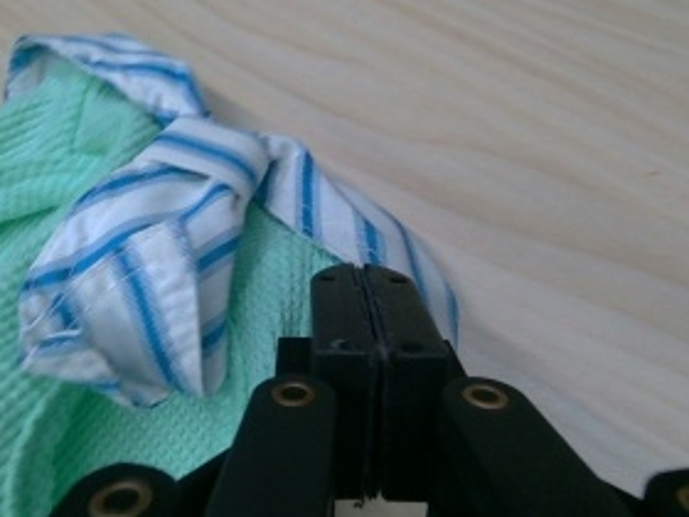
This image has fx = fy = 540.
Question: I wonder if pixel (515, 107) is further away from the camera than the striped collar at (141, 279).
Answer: yes

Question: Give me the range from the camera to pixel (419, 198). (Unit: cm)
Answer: Estimated at 15.2 centimeters.

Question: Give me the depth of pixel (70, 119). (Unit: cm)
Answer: Roughly 13.7 centimeters.

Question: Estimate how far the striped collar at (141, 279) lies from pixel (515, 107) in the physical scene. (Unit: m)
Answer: approx 0.123 meters

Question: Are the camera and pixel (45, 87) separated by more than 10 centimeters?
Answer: yes

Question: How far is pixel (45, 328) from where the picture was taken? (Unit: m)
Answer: Approximately 0.092 meters.

